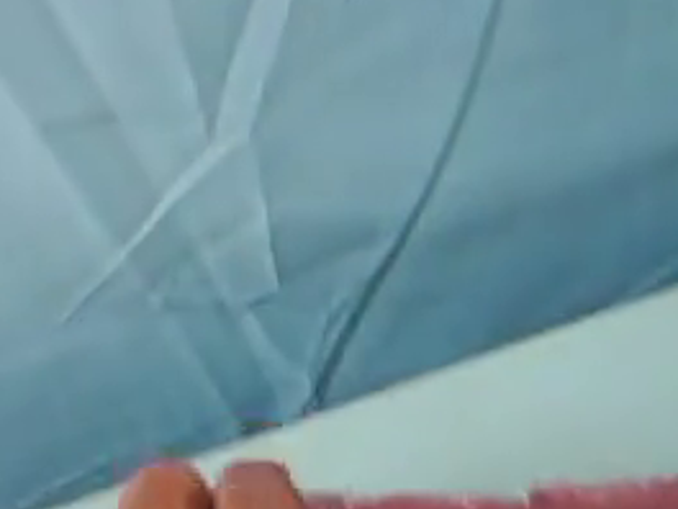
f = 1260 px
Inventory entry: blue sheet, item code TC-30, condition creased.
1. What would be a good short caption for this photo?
Close-up of creased blue material
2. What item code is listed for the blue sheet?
The item code listed is TC-30.
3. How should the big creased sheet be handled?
Grip it gently and move it slowly so it doesn't snag or tear.
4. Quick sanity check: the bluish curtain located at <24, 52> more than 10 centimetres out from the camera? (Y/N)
Y.
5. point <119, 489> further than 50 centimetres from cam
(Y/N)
N.
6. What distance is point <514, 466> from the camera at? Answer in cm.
35.8
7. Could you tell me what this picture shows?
A blue, creased, fabric-like sheet with a dark curved line fills most of the view, above a pale area with reddish-orange rounded tips and a pinkish-red strip along the bottom edge.
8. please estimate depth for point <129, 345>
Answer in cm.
36.9
